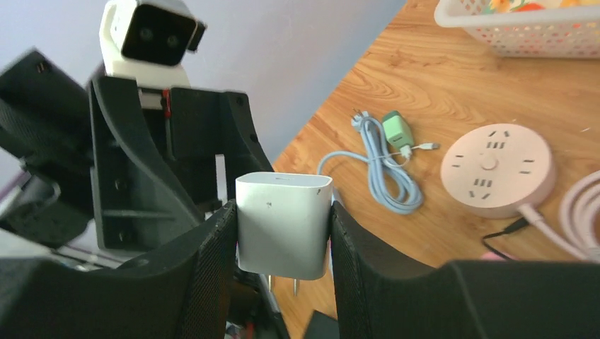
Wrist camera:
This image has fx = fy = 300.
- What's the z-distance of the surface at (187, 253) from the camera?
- 8.4 centimeters
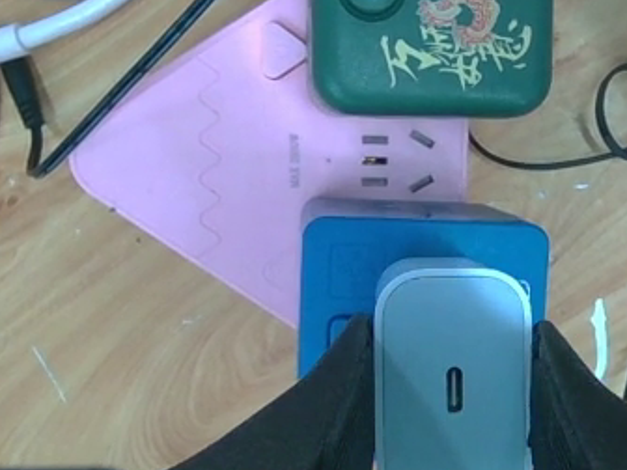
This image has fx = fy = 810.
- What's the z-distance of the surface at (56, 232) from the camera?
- 30.2 centimeters
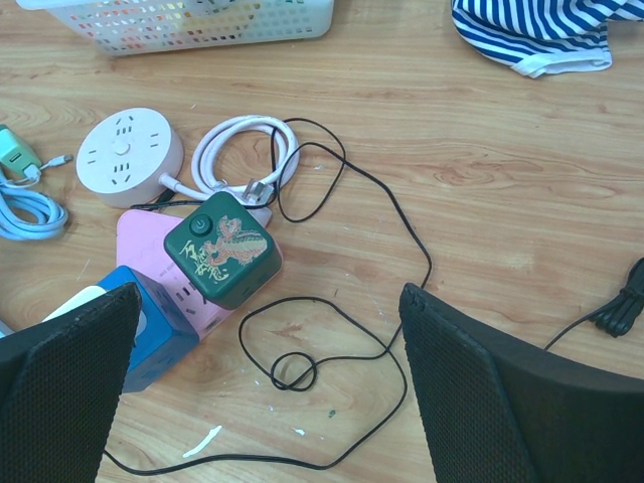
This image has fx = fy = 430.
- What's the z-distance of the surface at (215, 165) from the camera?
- 41.0 centimeters
